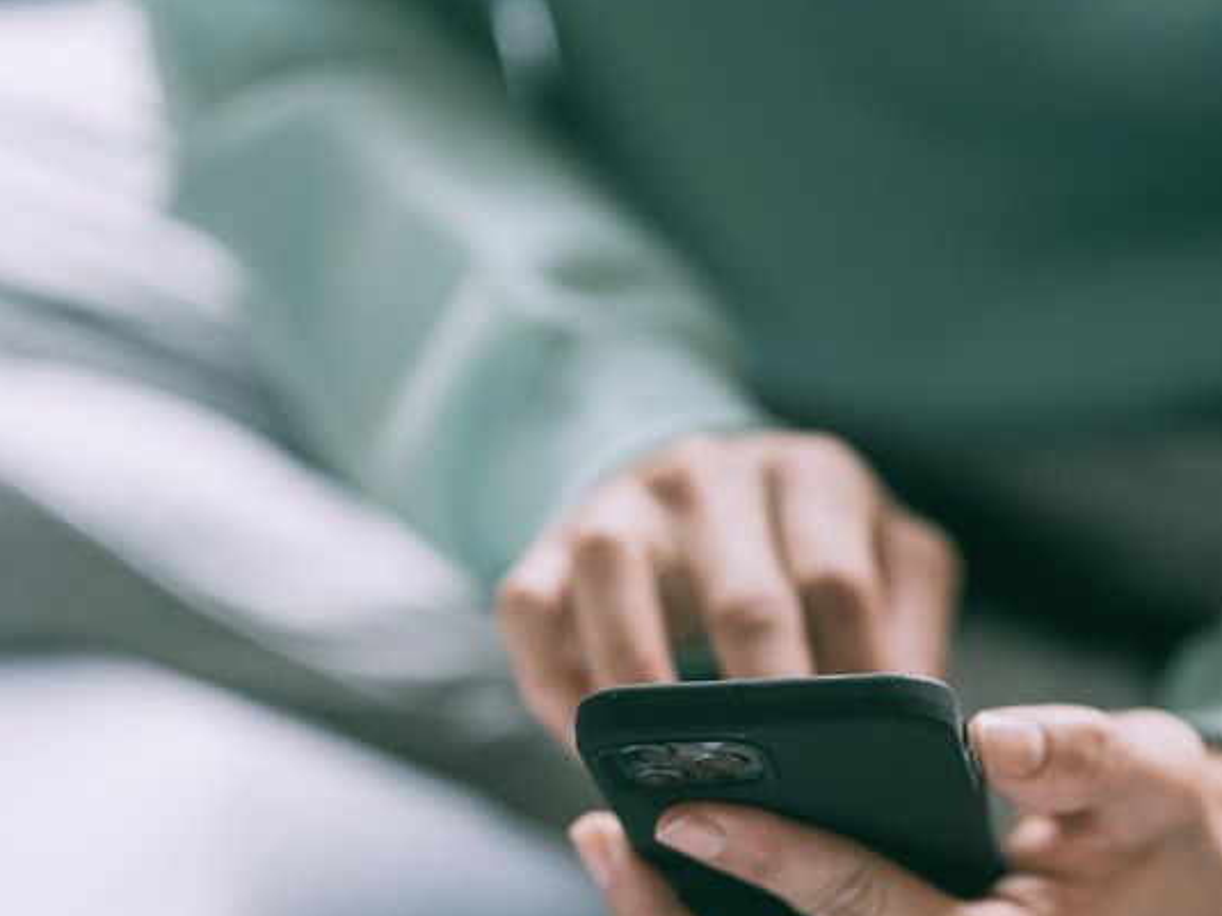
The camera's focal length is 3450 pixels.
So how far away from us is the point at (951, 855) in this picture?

Approx. 655 mm.

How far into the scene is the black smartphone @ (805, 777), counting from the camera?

Approx. 622 mm.

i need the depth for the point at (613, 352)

Approx. 794 mm.

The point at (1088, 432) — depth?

Approx. 927 mm.

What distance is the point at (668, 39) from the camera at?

Approx. 882 mm.

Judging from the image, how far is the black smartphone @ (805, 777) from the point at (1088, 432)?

Approx. 332 mm.

